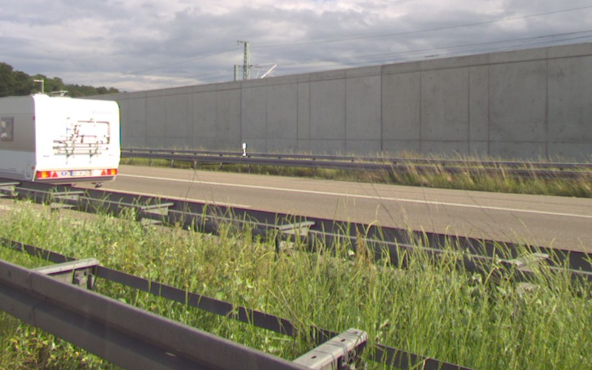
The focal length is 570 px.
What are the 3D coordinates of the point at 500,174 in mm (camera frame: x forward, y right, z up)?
(18484, 6577, 338)

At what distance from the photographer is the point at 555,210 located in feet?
41.5

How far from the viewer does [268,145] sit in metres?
33.2

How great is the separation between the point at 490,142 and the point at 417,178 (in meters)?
6.24

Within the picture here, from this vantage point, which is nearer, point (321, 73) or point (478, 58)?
point (478, 58)

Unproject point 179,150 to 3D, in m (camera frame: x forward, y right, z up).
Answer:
(12.31, -2.54, 0.73)

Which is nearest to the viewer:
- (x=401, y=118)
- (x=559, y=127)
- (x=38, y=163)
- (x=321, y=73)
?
(x=38, y=163)

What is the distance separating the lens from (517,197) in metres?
16.3

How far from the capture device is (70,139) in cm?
1154

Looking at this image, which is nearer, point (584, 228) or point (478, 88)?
point (584, 228)

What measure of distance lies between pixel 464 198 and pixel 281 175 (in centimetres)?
1112

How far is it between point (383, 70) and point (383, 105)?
165 centimetres

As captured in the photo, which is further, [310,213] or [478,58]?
[478,58]

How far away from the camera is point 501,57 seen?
2409 centimetres

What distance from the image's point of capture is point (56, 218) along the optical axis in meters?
10.4

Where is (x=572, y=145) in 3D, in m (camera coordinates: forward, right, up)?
(22.55, 10.89, 1.53)

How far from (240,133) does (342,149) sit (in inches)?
302

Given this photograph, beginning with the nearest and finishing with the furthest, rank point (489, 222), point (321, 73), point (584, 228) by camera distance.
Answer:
point (584, 228)
point (489, 222)
point (321, 73)

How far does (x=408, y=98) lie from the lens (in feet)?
88.7

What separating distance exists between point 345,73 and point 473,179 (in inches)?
463

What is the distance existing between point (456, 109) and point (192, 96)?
18650mm

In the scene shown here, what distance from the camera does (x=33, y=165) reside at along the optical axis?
497 inches

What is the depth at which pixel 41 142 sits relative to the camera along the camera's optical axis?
1245 centimetres
